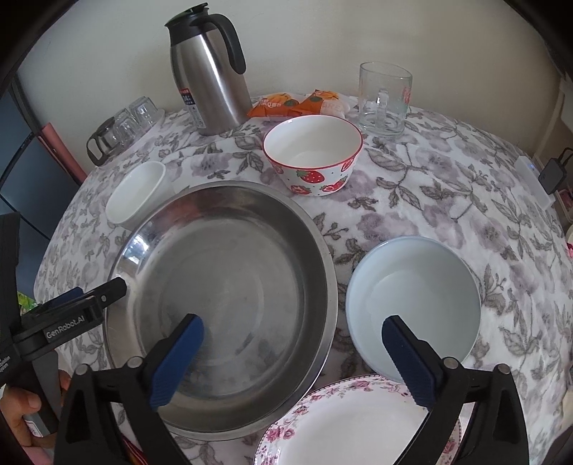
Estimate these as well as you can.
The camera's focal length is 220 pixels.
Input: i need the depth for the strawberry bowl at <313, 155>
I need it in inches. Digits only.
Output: 11
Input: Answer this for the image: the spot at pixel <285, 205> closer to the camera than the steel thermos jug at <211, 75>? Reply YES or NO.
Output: YES
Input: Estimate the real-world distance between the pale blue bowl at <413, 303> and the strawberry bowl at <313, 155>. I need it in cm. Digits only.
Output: 23
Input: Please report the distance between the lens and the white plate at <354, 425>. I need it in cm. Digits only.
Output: 14
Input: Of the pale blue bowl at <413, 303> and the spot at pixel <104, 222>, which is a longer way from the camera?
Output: spot at pixel <104, 222>
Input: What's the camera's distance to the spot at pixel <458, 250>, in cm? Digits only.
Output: 20
